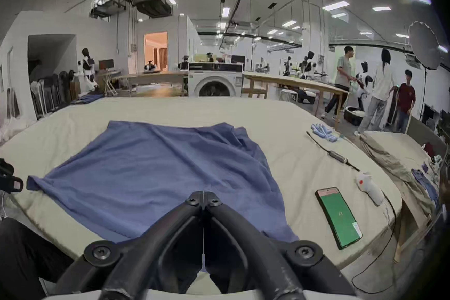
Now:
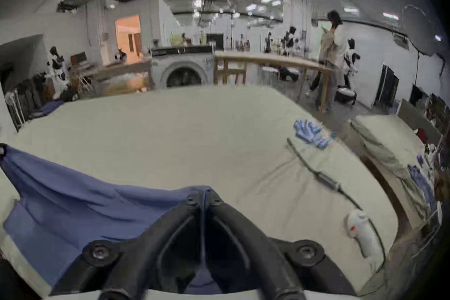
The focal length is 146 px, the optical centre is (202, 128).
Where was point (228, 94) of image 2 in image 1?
[256, 104]
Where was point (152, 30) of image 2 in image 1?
[179, 46]
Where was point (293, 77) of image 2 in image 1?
[310, 100]
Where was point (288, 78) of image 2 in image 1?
[305, 100]
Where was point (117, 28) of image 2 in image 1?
[146, 41]
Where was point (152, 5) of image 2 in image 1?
[180, 23]
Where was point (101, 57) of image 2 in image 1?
[128, 66]
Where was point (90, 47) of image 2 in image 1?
[119, 56]
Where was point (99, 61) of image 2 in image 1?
[126, 70]
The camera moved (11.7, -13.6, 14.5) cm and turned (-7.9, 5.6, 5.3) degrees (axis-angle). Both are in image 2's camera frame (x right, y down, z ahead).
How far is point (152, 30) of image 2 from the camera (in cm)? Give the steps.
In image 1: (179, 46)
Lens distortion: too large to triangulate
Depth ≈ 482.1 cm
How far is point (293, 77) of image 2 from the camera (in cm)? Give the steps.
In image 1: (310, 100)
Lens distortion: too large to triangulate
Depth ≈ 342.0 cm
